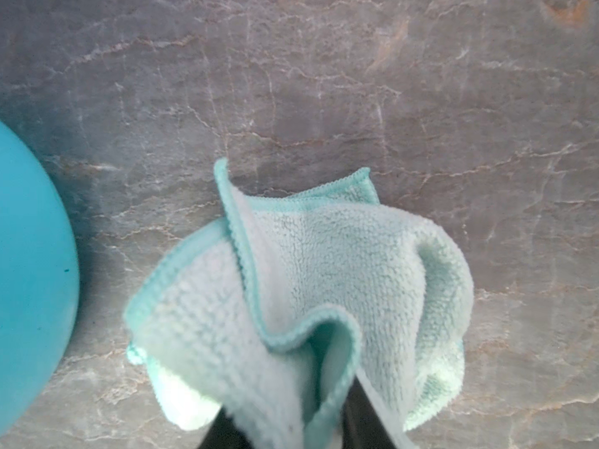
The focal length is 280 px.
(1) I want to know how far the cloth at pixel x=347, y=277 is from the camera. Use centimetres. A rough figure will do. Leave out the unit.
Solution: 11
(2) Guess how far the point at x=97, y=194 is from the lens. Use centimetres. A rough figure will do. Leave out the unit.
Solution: 13
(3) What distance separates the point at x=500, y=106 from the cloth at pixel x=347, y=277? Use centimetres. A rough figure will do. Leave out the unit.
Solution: 10
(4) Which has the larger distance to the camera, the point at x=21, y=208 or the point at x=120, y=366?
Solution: point at x=120, y=366
